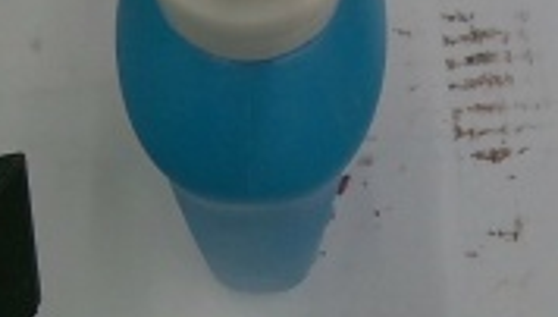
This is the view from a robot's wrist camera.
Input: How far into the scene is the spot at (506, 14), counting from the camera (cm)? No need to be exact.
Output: 31 centimetres
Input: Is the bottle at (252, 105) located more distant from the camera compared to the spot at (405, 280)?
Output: No
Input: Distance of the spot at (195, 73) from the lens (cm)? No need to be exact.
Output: 11 centimetres
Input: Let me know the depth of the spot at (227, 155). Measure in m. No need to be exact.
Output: 0.12 metres
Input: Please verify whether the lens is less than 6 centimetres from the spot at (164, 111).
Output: No
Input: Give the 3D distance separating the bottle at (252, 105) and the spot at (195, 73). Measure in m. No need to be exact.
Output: 0.01 metres
